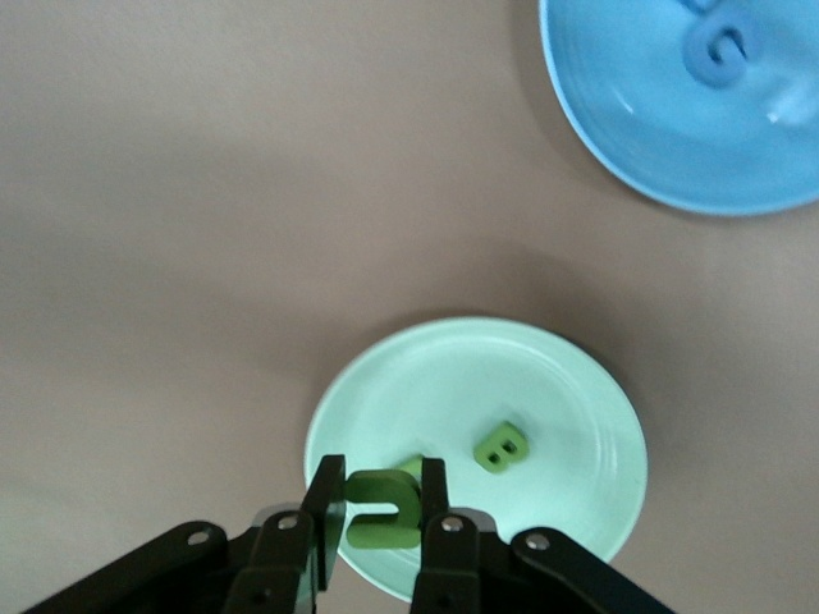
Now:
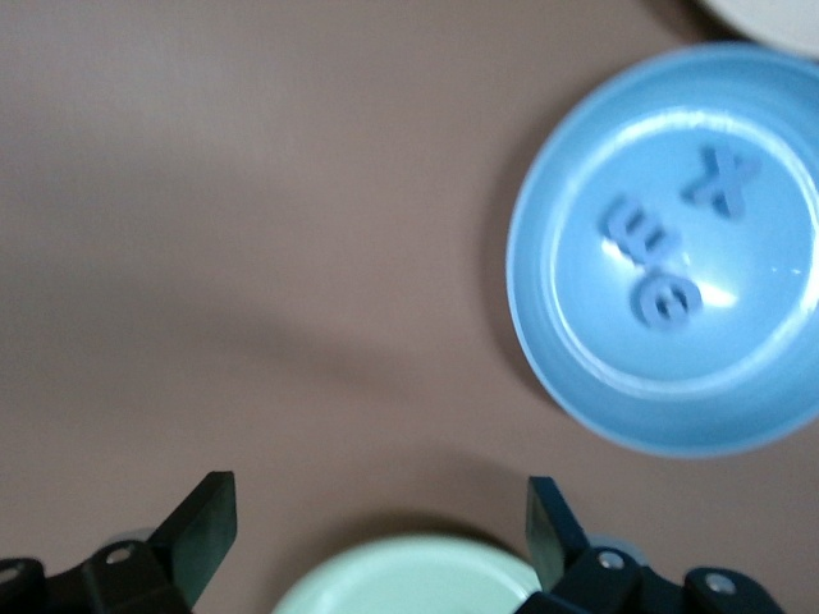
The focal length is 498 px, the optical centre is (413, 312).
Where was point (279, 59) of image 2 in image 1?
out of view
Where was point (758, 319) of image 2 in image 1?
out of view
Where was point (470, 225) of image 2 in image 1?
[526, 55]
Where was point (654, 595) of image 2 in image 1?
on the gripper
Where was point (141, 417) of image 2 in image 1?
[217, 286]
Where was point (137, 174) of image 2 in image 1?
[189, 37]
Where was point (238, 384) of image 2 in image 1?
[305, 245]
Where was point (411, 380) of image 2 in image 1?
[474, 227]
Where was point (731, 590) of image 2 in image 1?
on the gripper
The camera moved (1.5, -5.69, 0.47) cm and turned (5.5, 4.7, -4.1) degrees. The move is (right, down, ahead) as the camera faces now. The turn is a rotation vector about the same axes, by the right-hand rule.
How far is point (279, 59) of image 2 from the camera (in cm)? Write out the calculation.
In image 1: out of view, so can't triangulate
Depth ≈ 24.9 cm
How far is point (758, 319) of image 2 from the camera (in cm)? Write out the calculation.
In image 1: out of view, so can't triangulate
Depth ≈ 26.6 cm
